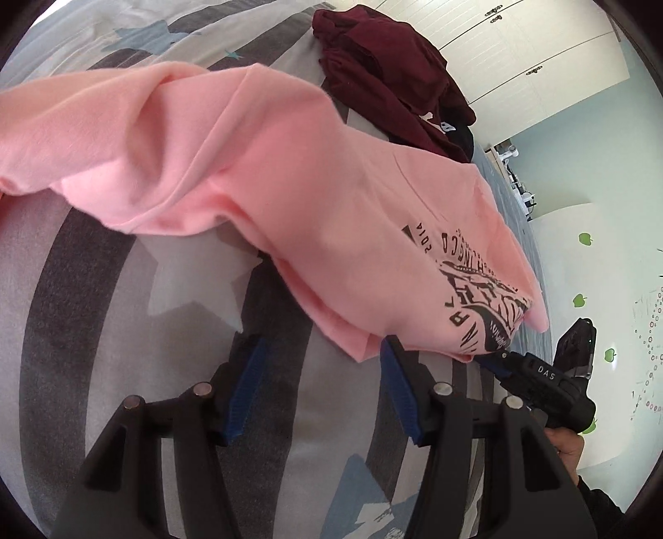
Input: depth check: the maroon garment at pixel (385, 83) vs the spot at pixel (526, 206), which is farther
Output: spot at pixel (526, 206)
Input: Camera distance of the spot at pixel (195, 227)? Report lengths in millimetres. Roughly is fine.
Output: 114
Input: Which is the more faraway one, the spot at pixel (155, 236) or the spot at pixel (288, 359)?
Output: spot at pixel (288, 359)
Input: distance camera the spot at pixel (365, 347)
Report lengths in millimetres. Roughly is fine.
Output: 157
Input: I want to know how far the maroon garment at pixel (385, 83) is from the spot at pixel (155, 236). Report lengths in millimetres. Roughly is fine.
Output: 332
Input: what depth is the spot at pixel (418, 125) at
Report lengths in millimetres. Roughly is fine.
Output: 280
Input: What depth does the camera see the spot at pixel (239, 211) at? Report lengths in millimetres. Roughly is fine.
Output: 113
